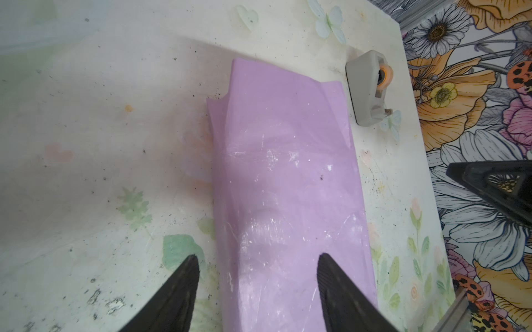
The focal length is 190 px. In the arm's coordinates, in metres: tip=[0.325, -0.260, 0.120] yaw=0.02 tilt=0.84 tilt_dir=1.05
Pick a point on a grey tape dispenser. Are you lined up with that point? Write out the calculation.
Grey tape dispenser: pixel (368, 89)
Where the gripper would land if lowered vertically: (232, 253)
Offset right in the image ≈ 0.266 m
Offset up in the image ≈ 0.214 m
Image right, in the arm's axes = (cos(yaw), sin(yaw)) = (cos(0.02), sin(0.02)) = (1.000, 0.020)
Image up, in the arm's axes = (-sin(yaw), cos(yaw)) = (-0.020, 1.000)
Move = offset right * image right + offset up * image up = 0.266 * (1.000, 0.020) + 0.214 * (-0.020, 1.000) = (0.262, 0.219) m
Target = tip + move = (0.325, -0.260) + (0.262, 0.219) = (0.587, -0.041) m
Distance to move = sqrt(0.262^2 + 0.219^2) = 0.341 m
Lined up (within 0.02 m)? 0.341 >= 0.02, so no
